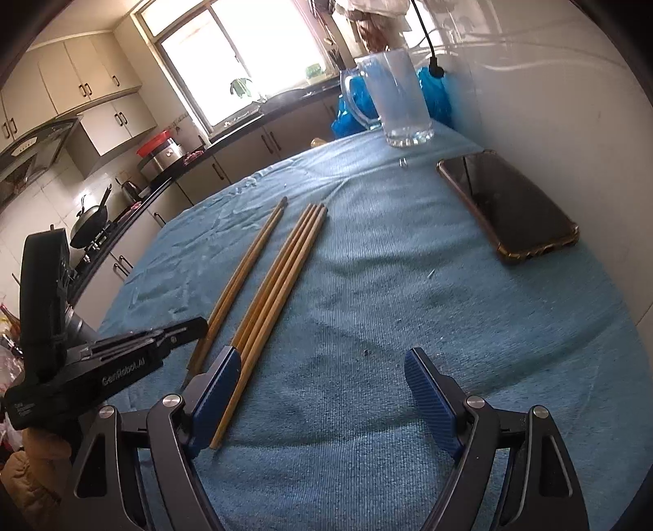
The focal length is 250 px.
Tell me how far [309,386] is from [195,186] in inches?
67.73

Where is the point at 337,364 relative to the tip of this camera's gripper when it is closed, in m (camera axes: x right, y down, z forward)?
(0.008, 0.013, 0.014)

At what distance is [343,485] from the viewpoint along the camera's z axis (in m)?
0.09

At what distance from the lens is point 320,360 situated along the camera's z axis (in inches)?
5.89

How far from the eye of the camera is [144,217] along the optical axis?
1.13 metres

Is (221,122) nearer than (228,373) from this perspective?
No

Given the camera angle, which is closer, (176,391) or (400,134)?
(176,391)

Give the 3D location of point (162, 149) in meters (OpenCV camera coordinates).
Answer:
(-1.065, -0.887, 1.257)

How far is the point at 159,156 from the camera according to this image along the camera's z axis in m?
1.25

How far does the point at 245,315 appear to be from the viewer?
197 millimetres

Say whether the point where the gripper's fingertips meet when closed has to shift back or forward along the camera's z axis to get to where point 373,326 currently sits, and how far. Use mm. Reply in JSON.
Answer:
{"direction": "forward", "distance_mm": 23}

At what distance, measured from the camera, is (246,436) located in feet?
0.42

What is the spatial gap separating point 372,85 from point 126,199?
2.03 meters

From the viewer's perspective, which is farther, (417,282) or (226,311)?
(226,311)

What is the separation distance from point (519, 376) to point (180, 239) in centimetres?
52.3

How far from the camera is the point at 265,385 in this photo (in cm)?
15.2

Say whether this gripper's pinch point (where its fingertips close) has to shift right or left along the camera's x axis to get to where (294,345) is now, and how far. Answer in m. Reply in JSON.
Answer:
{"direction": "left", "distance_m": 0.019}

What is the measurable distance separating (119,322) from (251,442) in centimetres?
36.3

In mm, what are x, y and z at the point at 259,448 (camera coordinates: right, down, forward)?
(-37, 98, 121)

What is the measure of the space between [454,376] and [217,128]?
230.0 cm

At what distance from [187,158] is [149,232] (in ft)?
2.38

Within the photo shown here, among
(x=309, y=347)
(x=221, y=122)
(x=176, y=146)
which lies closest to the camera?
(x=309, y=347)

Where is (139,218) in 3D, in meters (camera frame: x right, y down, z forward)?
(-1.019, -0.357, 1.097)

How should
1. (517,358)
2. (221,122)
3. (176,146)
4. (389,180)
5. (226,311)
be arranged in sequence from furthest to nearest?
(221,122), (176,146), (389,180), (226,311), (517,358)

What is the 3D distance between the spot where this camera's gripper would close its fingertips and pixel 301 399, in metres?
0.04

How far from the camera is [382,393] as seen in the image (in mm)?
121

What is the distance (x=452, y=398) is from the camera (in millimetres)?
73
